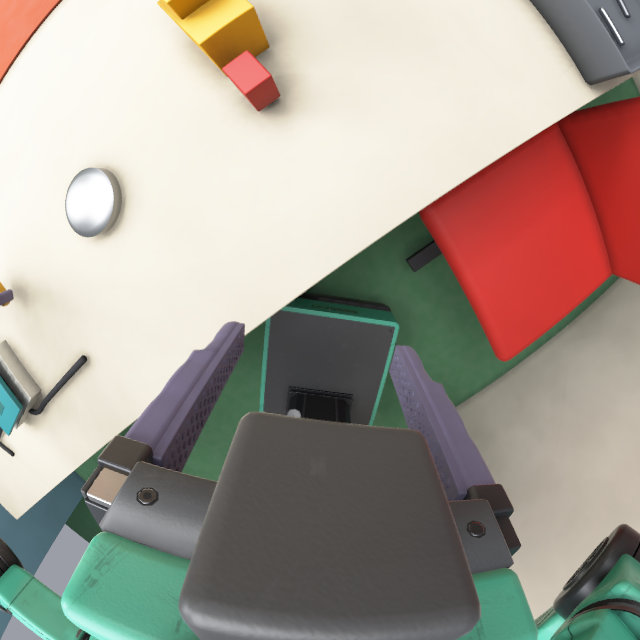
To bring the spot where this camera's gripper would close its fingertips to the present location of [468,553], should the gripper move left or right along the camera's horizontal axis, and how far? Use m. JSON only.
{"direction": "right", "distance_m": 0.029}

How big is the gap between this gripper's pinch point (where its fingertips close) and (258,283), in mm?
207

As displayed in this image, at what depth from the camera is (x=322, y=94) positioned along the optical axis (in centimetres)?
27.8

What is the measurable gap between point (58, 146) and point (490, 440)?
145.0 cm

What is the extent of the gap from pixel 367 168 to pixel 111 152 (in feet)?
1.037

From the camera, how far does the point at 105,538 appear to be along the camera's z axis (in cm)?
3.6

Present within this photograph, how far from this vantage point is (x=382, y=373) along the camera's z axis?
97.1cm

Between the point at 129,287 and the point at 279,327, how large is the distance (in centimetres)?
58.3

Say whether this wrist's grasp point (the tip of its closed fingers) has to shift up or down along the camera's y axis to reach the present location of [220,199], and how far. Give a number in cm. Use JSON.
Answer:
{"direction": "up", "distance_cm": 14.9}

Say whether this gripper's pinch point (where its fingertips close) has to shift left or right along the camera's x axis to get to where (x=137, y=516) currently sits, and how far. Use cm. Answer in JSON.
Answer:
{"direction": "left", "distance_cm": 3.3}

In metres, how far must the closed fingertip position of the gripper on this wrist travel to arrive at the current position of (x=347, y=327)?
0.755

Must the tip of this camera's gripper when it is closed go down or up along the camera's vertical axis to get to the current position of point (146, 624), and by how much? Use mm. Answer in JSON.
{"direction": "down", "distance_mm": 29}

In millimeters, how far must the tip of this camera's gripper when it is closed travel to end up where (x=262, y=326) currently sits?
1040

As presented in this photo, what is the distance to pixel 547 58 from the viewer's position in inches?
9.15

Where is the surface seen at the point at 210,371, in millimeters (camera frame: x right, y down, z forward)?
(-42, 20, 115)

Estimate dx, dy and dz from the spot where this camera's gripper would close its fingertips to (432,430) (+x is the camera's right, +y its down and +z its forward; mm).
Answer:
(40, 23, -67)

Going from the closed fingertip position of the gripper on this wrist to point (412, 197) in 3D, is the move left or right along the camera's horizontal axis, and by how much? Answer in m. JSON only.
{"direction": "right", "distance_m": 0.101}

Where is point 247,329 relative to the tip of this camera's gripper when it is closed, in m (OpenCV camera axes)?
(-0.087, -0.004, 0.207)

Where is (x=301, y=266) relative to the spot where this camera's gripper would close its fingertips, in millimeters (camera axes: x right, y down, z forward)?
(-20, -75, 179)

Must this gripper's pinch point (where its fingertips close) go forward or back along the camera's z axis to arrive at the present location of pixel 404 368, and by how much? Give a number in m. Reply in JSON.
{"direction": "back", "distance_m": 0.023}
